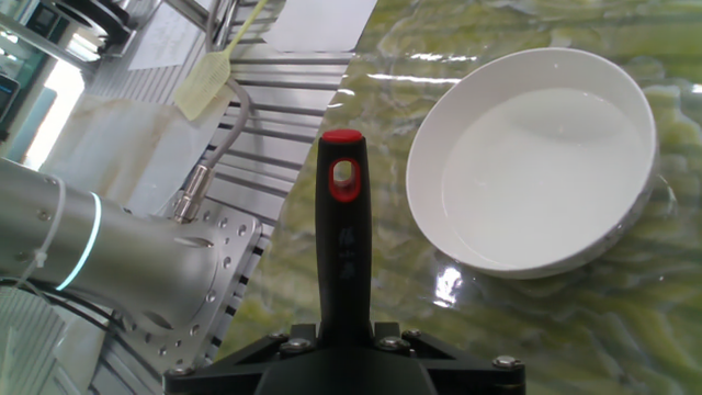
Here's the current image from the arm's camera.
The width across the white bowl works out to 0.183 m.
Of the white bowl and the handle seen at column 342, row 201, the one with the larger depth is the white bowl.
